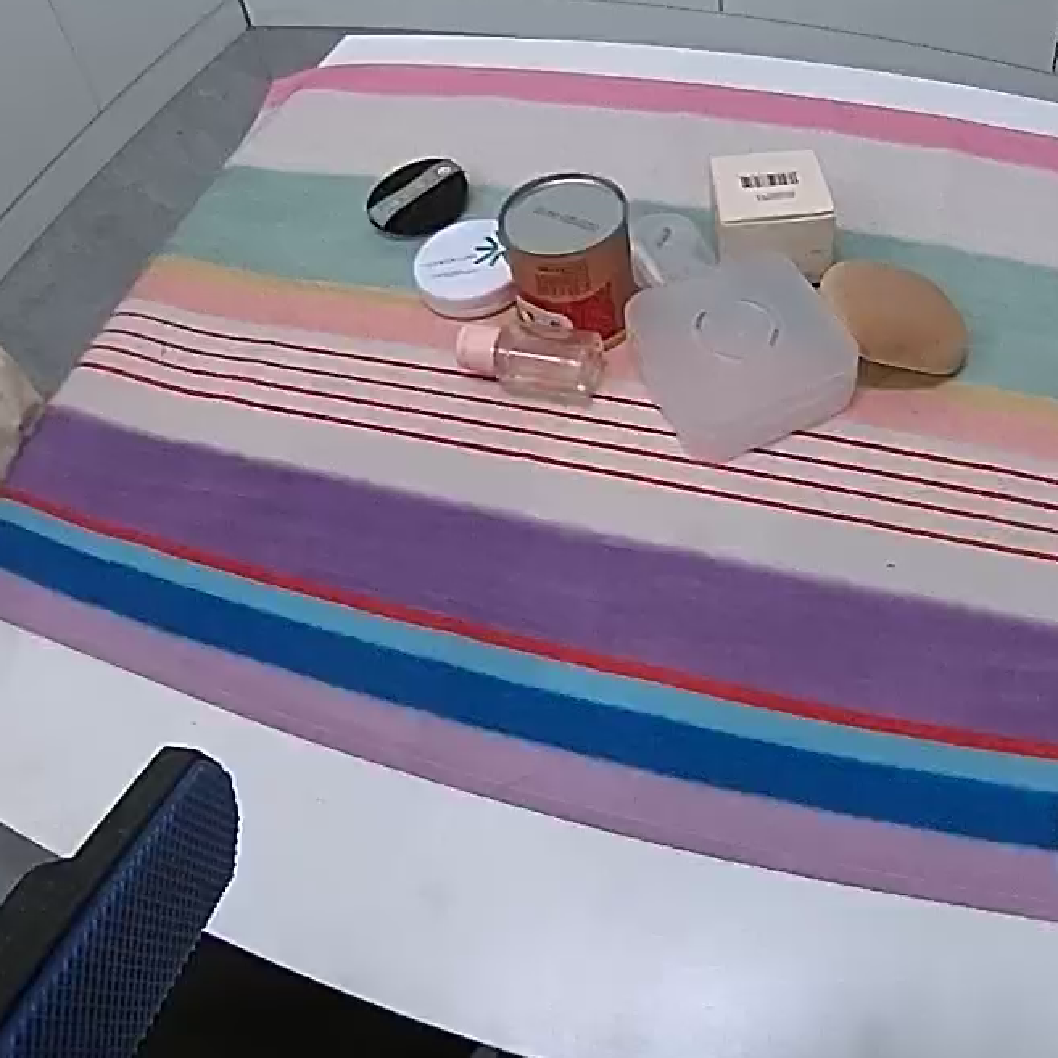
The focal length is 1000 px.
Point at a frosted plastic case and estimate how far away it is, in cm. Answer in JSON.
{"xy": [749, 361], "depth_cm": 39.8}
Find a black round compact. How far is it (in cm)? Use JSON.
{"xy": [427, 194], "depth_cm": 49.6}
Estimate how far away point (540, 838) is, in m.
0.322
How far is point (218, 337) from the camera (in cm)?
46.9
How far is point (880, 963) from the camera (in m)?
0.287
